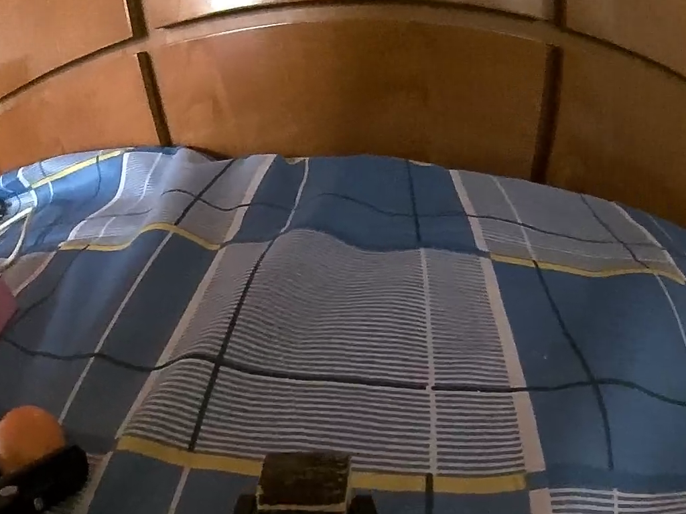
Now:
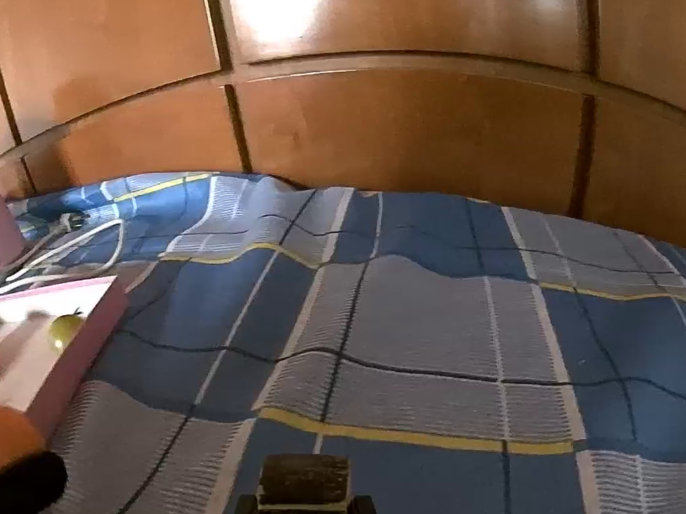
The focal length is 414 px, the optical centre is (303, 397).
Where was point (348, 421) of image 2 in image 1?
[223, 449]
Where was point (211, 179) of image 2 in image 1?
[124, 155]
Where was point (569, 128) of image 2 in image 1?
[530, 83]
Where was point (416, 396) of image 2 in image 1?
[313, 413]
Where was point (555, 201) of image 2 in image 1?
[515, 164]
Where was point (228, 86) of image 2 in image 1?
[142, 54]
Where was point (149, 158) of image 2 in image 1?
[65, 139]
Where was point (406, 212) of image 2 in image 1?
[332, 178]
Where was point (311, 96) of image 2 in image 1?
[230, 56]
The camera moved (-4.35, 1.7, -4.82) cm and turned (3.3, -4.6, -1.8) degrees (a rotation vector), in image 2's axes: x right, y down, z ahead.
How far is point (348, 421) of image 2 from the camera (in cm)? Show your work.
Same point in image 1: (223, 449)
Lens distortion: small
Corrected for the turn = (223, 449) rotated by (-3.3, 4.6, 1.8) degrees = (255, 471)
Shift in x = 255 - 348 = -93 px
Pixels from centre = 255 - 303 = -48 px
Depth = (focal length * move right - pixels from centre * move ahead) / shift = (414 * (-4.35) - (-48) * (-4.82)) / (-93) = (-1800.9 - 231.36) / (-93) = -2032.26 / (-93) = 21.9 cm
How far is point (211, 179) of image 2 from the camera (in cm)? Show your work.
Same point in image 1: (124, 155)
Lens distortion: too large to triangulate
Depth by eye ≈ 42.5 cm
